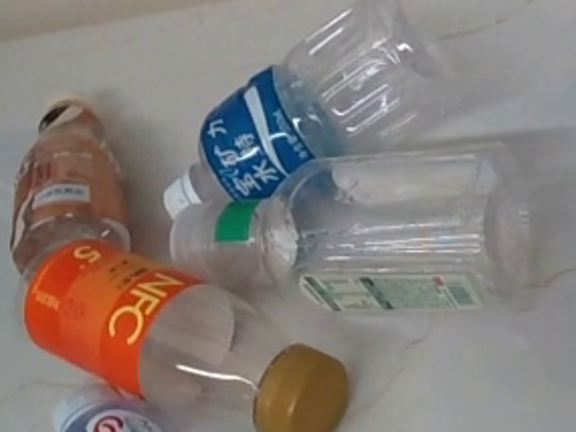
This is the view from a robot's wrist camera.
Prompt: i need the depth for the spot at pixel [374, 372]
Measure in m. Digits only.
Response: 0.334

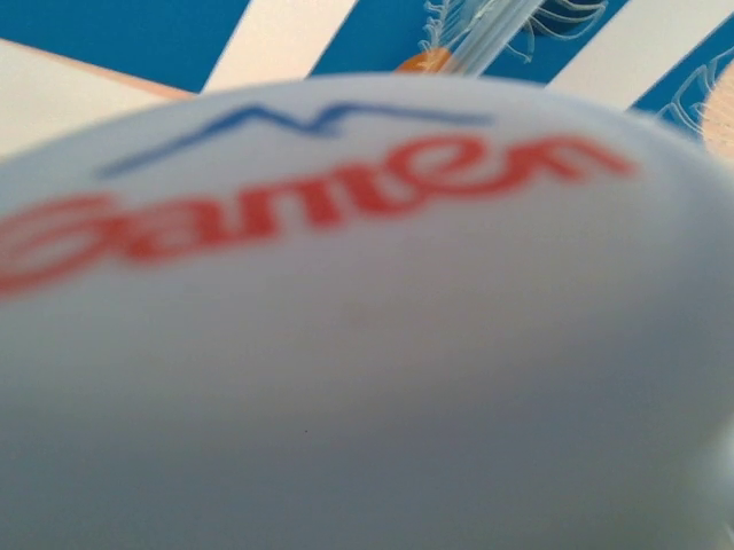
Prompt: i need the depth for the spot at pixel [119, 110]
Measure in m. Digits only.
Response: 0.455

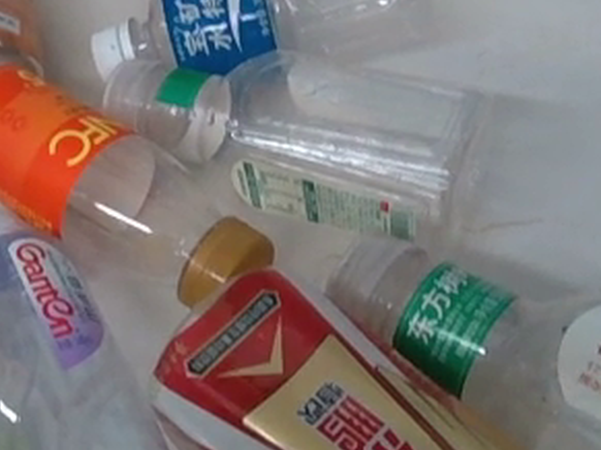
Prompt: i need the depth for the spot at pixel [337, 81]
Measure in m. Digits only.
Response: 0.336

